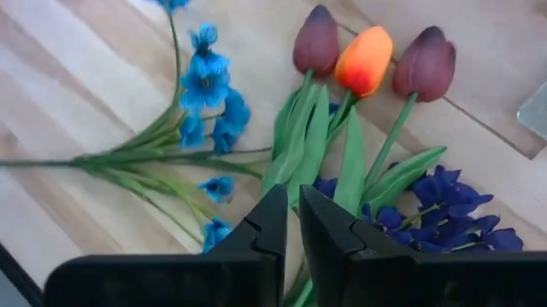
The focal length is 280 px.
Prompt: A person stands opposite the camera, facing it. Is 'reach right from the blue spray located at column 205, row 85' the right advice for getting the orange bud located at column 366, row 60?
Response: no

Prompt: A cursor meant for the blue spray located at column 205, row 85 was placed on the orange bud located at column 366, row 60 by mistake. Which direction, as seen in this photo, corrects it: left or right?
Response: left

